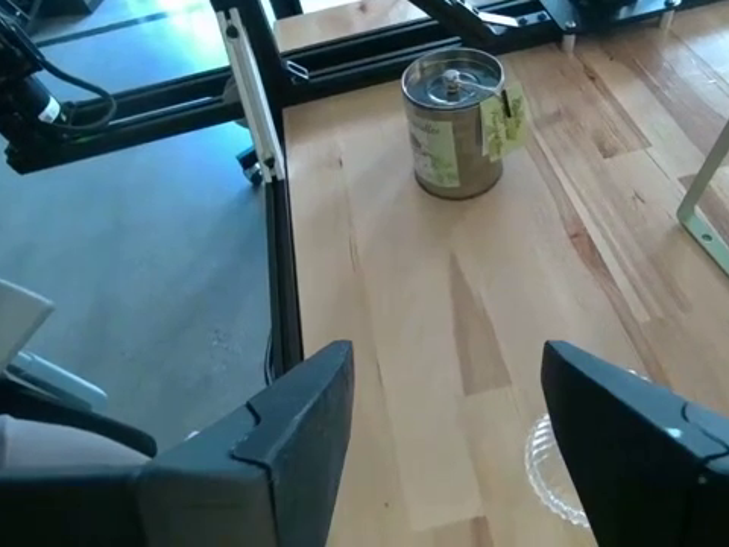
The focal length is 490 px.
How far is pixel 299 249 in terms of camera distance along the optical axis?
0.413m

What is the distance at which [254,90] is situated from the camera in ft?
1.504

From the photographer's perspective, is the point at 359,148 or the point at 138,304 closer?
the point at 359,148

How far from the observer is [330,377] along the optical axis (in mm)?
85

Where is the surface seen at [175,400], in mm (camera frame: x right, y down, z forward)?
(-483, 327, 1314)

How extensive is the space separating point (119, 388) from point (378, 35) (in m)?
1.206

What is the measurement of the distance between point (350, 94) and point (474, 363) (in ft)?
1.080

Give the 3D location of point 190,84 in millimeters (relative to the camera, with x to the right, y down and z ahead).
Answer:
(-188, -207, 555)

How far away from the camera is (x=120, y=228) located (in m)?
1.742

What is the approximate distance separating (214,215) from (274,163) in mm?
1282

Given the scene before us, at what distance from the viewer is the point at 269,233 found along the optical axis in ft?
1.412

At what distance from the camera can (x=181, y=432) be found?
1.257 metres

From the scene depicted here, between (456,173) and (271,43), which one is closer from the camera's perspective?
(456,173)

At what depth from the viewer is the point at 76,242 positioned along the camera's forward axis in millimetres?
1749

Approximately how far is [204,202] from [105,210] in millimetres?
378

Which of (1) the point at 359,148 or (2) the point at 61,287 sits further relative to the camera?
(2) the point at 61,287

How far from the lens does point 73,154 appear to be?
54.8 centimetres
